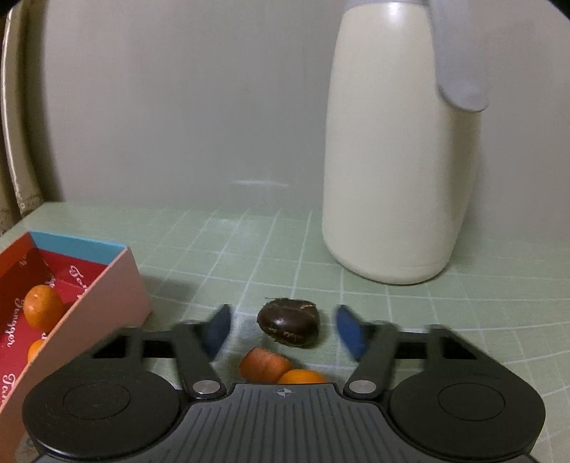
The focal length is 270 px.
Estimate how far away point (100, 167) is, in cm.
39.4
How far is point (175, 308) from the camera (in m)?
0.19
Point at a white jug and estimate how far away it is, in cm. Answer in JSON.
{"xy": [406, 94], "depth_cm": 12.3}
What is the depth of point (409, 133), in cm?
13.4
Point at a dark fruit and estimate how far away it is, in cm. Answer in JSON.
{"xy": [291, 322], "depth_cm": 14.5}
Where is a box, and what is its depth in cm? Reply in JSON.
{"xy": [80, 267], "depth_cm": 17.5}
